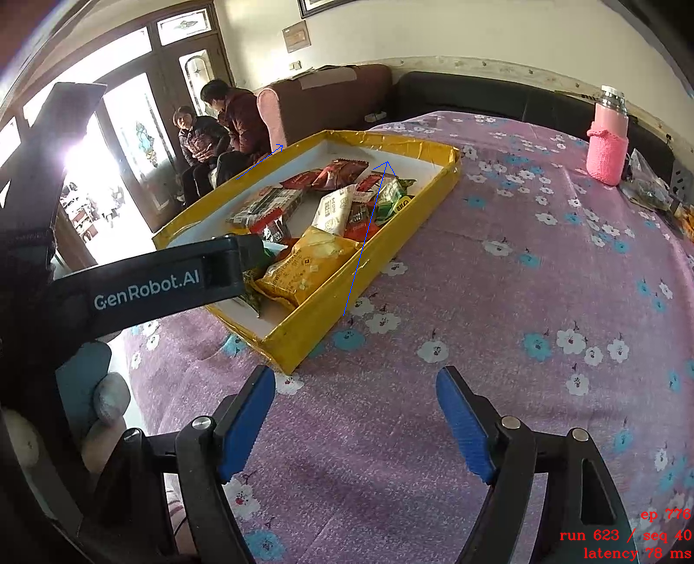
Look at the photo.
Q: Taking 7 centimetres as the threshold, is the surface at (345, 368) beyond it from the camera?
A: yes
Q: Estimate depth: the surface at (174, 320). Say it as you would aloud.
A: twenty centimetres
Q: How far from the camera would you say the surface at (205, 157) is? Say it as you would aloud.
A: one hundred eighty-six centimetres
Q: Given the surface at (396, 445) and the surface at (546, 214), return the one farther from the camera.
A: the surface at (546, 214)
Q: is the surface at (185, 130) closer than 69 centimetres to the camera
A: no
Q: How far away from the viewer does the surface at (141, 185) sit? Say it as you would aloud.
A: one hundred ninety-eight centimetres
